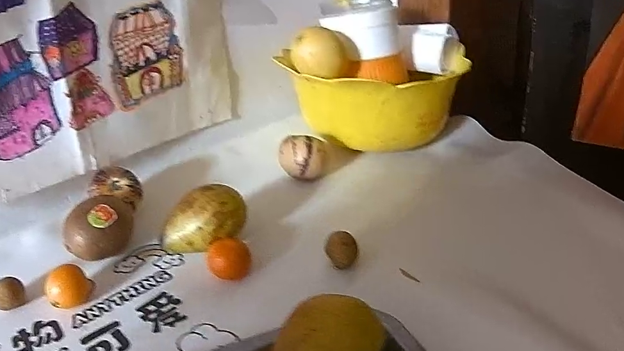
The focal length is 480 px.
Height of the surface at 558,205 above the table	0.0 cm.
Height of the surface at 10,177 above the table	6.1 cm.
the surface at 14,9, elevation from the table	21.5 cm.
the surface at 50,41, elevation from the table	17.4 cm.
